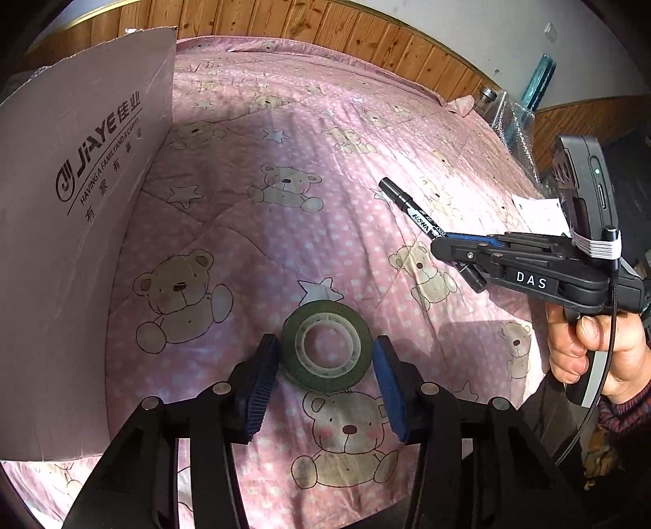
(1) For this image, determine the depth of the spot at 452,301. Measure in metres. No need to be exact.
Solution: Roughly 0.18m
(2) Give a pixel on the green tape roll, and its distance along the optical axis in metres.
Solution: 327,346, 0.13m
